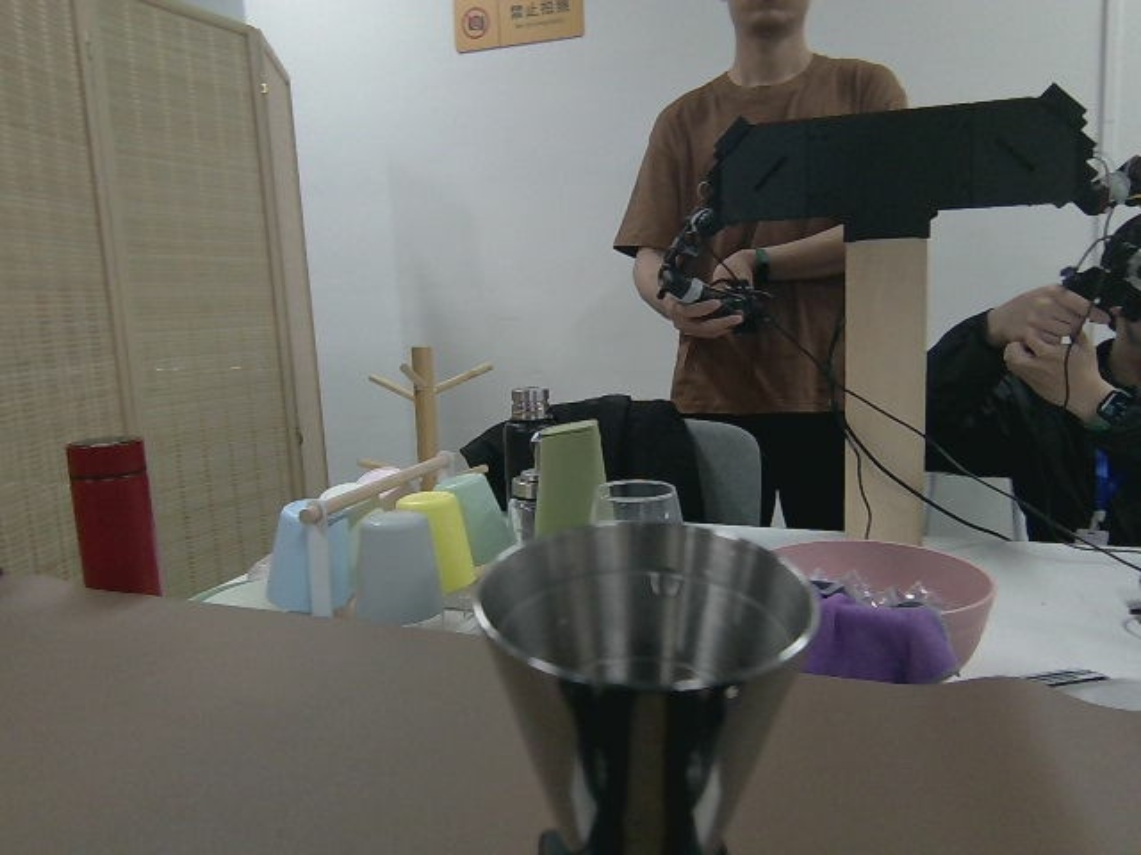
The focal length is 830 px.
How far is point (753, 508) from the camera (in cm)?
134.7
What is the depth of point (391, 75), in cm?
254.2
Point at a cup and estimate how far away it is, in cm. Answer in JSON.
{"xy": [398, 578], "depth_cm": 67.9}
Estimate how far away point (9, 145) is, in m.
1.294
